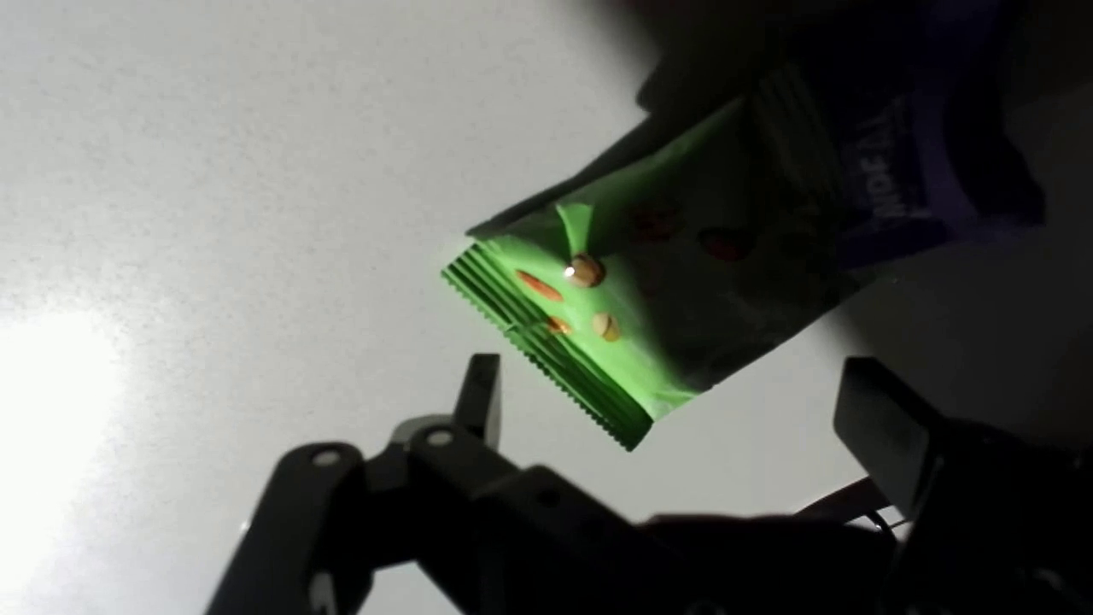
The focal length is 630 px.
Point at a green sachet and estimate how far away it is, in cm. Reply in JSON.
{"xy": [658, 276], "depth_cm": 15.9}
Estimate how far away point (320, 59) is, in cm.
13.4
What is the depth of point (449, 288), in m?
0.185
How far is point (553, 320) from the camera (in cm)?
18.4
